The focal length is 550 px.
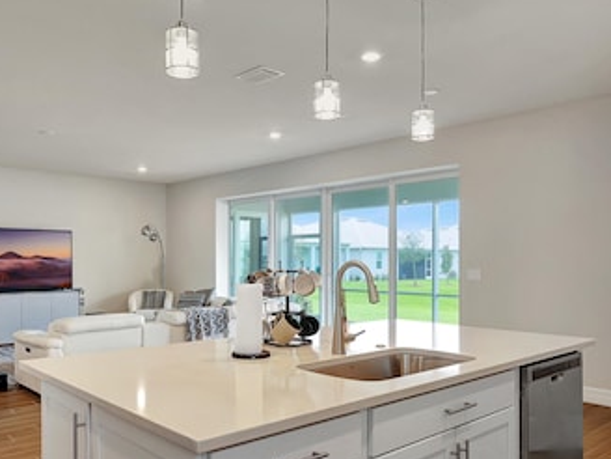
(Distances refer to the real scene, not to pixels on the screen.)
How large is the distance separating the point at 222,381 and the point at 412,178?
5.17 metres

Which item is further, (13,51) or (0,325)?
(0,325)

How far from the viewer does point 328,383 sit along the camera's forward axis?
1.75 metres

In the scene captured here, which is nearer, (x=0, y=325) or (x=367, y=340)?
(x=367, y=340)

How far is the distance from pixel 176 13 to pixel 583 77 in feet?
10.3

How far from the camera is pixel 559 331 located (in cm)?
509

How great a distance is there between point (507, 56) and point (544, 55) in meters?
0.25

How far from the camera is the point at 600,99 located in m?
4.92

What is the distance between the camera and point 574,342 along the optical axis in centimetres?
270

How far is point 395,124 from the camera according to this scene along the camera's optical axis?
19.1 ft

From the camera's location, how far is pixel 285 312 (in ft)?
8.36

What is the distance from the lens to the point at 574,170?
16.6ft

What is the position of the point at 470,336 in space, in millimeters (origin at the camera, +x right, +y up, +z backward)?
(852, -562, -2848)

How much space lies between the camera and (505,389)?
2.19m

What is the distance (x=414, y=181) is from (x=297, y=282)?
14.4 feet

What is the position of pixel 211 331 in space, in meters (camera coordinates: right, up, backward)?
(-1.10, -1.19, -6.27)

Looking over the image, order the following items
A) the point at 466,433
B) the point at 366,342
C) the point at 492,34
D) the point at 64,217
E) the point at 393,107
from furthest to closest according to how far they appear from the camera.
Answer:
the point at 64,217
the point at 393,107
the point at 492,34
the point at 366,342
the point at 466,433

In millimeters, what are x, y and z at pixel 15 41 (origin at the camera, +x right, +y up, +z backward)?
(-1873, 1200, -3562)

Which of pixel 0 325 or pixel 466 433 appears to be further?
pixel 0 325

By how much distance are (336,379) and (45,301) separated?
24.9 feet

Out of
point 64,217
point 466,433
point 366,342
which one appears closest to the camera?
point 466,433

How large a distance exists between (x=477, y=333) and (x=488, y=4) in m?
1.81

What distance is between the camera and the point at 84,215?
30.1 feet
